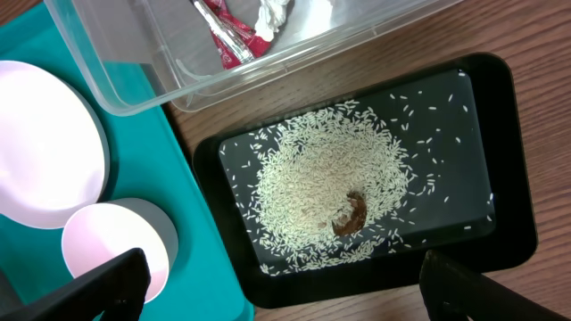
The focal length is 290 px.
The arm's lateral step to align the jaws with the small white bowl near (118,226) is 19.0 cm left.
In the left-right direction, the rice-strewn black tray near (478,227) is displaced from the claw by 19.3 cm right.
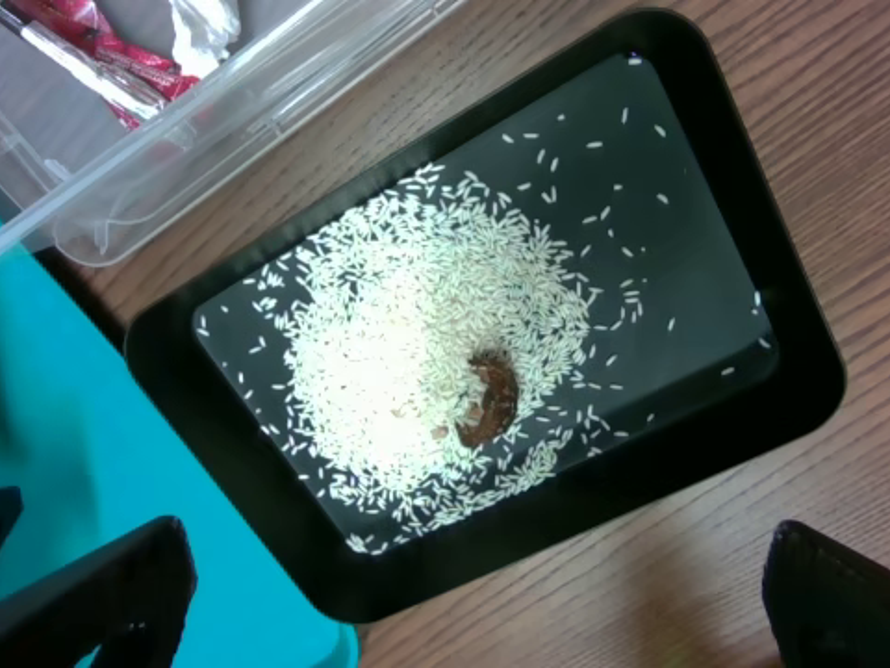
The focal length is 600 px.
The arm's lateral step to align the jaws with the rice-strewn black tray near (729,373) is 12.3 cm right.
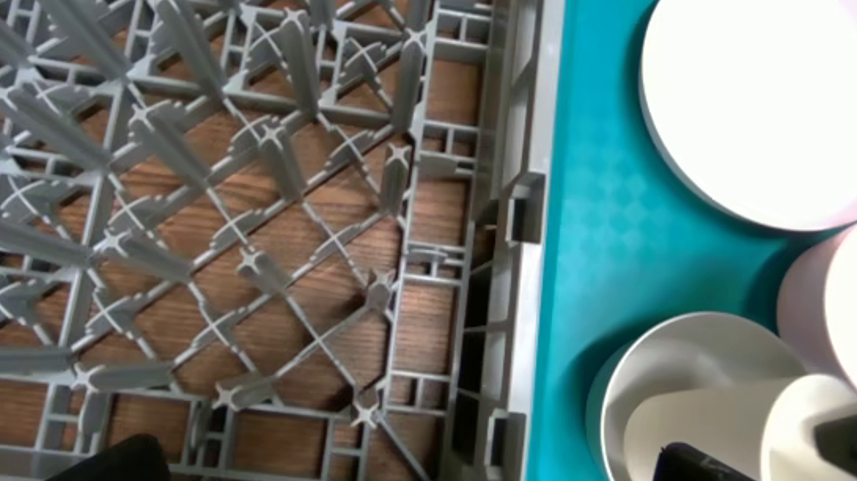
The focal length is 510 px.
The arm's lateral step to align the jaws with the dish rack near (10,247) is 16.6 cm left.
